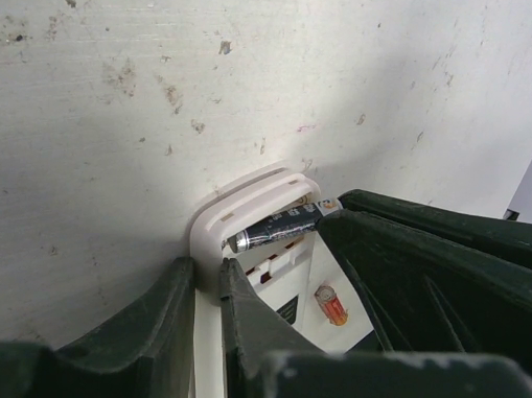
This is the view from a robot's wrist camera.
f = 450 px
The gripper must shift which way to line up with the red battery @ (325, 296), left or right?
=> For the red battery @ (325, 296), it's right.
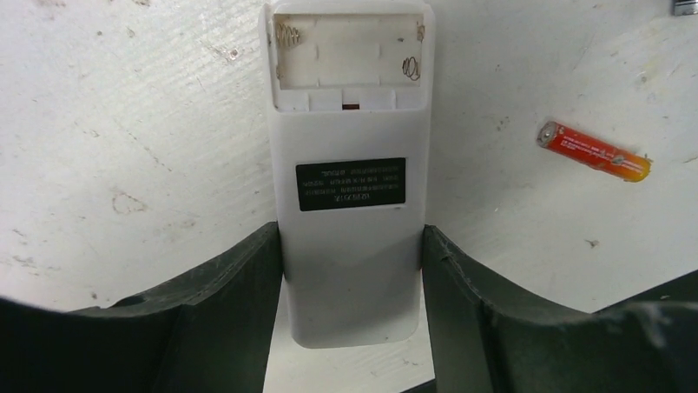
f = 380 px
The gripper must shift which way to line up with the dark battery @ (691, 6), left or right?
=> For the dark battery @ (691, 6), it's right.
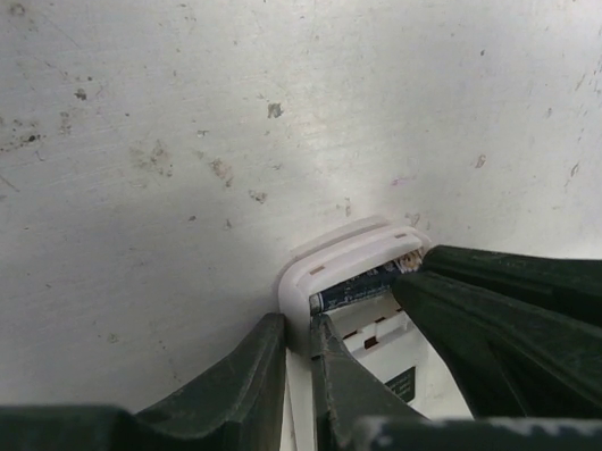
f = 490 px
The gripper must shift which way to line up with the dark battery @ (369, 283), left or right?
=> For the dark battery @ (369, 283), it's right.
